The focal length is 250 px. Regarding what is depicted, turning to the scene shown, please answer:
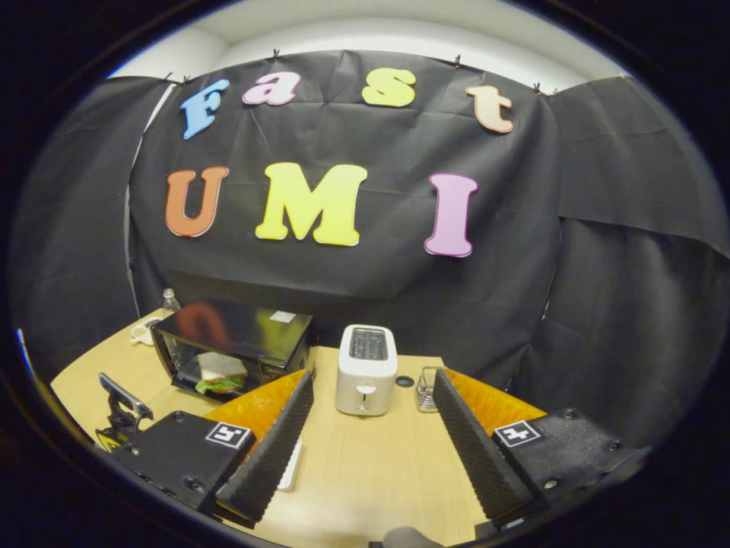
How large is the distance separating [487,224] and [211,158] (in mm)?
1041

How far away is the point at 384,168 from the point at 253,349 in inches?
26.95

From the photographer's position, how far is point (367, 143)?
0.705 meters

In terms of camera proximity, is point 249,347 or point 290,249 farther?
point 290,249

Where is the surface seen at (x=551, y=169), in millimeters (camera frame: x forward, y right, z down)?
(643, 710, -457)

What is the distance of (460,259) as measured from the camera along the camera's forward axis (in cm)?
76.3

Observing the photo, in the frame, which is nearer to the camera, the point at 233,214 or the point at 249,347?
the point at 249,347

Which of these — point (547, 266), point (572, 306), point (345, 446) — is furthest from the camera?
point (547, 266)

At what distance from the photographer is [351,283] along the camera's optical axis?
79.3cm

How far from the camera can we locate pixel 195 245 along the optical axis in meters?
0.778

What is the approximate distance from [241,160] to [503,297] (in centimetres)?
109.8

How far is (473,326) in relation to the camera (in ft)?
2.651

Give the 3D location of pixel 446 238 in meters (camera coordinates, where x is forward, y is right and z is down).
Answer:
(0.746, 0.261, -0.129)

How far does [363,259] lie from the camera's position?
0.777 meters

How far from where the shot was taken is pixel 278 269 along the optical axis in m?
0.794

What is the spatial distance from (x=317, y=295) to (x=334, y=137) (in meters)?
0.616

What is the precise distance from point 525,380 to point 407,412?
2.033 feet

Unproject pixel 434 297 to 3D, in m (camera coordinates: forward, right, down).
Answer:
(0.793, 0.233, 0.087)

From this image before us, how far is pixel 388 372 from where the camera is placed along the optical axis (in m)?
0.439

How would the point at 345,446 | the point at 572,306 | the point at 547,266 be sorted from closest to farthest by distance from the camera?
the point at 345,446 < the point at 572,306 < the point at 547,266

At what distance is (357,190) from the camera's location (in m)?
0.739

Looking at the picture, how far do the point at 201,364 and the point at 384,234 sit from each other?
662 millimetres
